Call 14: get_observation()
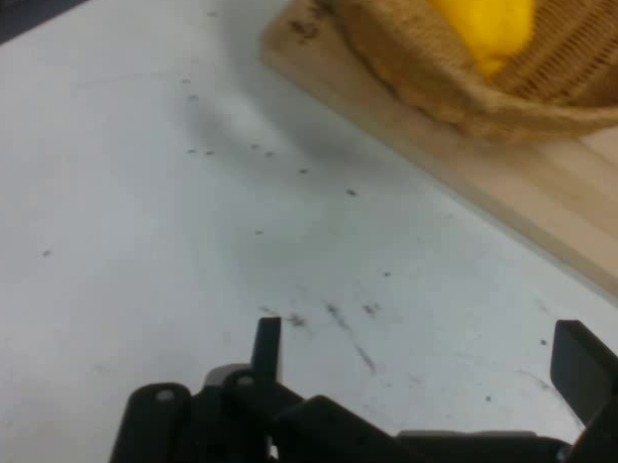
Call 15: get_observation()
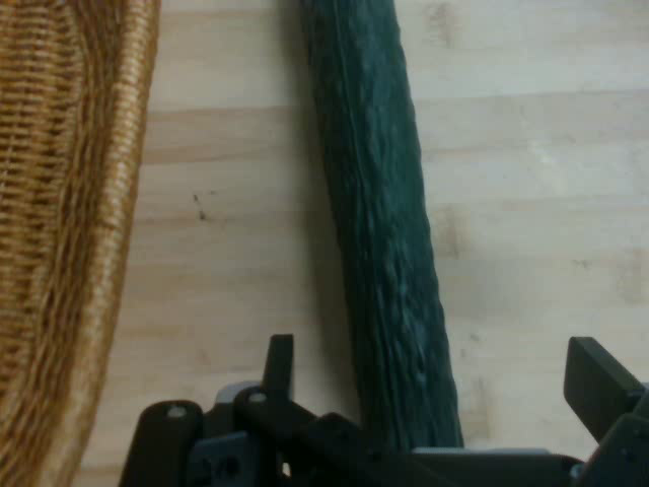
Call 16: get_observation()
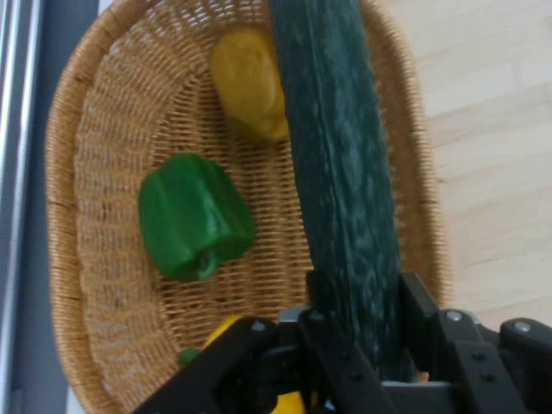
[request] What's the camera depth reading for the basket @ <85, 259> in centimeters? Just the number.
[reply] 38.6
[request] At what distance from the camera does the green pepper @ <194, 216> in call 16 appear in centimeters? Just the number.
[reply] 35.5
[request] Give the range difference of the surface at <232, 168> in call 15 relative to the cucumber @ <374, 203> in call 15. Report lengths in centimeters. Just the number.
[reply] 4.2
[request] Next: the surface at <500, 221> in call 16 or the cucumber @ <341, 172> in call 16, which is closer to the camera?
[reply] cucumber @ <341, 172> in call 16
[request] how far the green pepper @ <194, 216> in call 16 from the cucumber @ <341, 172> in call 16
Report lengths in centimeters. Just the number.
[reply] 21.3
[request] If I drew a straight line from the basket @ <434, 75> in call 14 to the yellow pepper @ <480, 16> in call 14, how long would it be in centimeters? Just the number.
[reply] 5.3
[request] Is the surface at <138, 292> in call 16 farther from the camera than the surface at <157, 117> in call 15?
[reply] Yes.
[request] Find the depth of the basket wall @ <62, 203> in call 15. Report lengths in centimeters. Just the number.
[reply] 24.5
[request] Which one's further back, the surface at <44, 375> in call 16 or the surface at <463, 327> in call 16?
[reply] surface at <44, 375> in call 16
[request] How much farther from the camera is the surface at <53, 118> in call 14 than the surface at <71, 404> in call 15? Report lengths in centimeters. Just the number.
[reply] 20.1
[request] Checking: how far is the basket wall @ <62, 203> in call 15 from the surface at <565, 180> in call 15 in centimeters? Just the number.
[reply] 21.1
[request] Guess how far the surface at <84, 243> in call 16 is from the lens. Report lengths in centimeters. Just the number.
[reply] 38.9
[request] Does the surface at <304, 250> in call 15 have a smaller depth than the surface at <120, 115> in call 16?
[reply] Yes.
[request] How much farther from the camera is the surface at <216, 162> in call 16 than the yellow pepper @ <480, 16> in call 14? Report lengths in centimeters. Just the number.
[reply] 7.6
